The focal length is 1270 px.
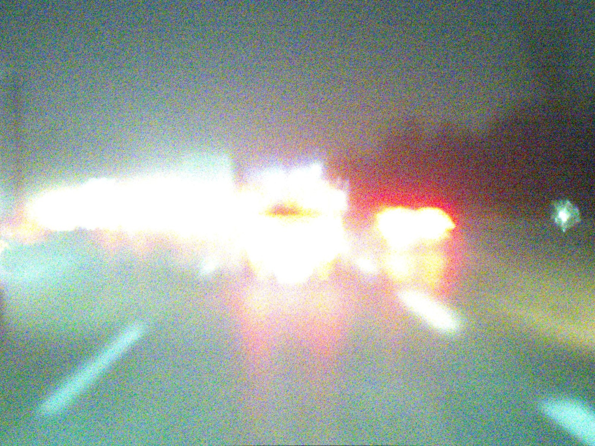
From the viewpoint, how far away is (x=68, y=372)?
38.1ft

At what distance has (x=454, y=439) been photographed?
8.39m

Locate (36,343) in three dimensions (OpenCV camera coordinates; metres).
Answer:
(-2.87, 1.32, 14.07)

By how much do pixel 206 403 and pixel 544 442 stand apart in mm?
2837

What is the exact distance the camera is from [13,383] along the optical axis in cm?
1097

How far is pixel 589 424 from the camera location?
8913mm

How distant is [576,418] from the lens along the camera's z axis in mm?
9233

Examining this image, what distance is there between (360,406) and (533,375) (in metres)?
2.30

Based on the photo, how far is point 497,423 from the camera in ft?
29.5

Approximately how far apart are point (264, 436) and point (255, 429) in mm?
355

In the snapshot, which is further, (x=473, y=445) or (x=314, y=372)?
(x=314, y=372)

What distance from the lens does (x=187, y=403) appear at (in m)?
9.87

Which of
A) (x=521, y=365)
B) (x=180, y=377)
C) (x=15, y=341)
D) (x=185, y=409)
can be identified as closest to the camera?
(x=185, y=409)

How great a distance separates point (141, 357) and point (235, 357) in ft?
3.01

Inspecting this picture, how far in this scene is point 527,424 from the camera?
9061mm

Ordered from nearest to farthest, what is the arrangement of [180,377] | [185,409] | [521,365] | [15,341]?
1. [185,409]
2. [180,377]
3. [521,365]
4. [15,341]

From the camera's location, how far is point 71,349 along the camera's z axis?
13.2 m

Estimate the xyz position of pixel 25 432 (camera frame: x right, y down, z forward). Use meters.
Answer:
(-1.83, 1.40, 8.59)

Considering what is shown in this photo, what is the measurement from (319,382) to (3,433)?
3.29m

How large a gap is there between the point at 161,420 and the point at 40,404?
1348 millimetres

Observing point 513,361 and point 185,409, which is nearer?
point 185,409

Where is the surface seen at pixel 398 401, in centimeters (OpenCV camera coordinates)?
(78, 136, 980)

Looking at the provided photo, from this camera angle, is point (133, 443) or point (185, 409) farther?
point (185, 409)
